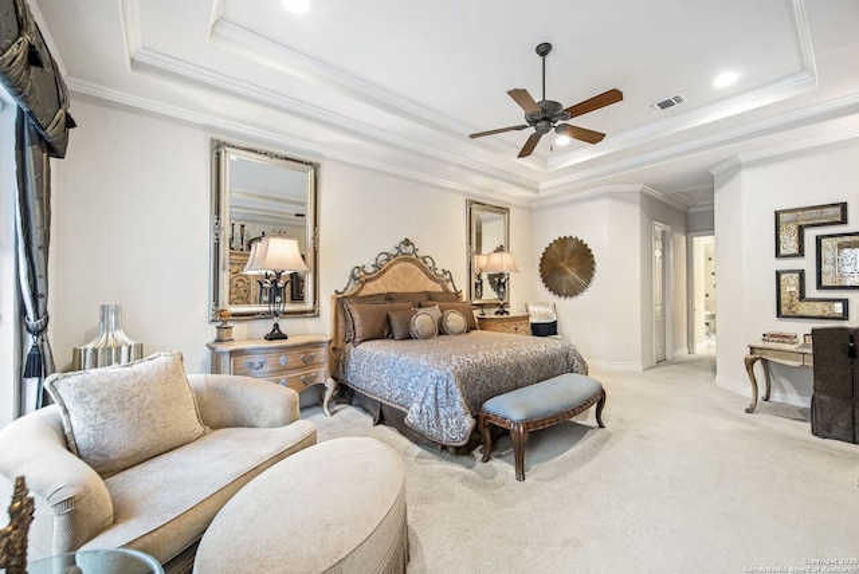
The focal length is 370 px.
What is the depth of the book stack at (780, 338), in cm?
358.6
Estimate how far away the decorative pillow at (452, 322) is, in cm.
409.0
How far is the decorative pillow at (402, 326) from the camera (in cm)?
385.4
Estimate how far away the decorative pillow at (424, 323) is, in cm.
383.2
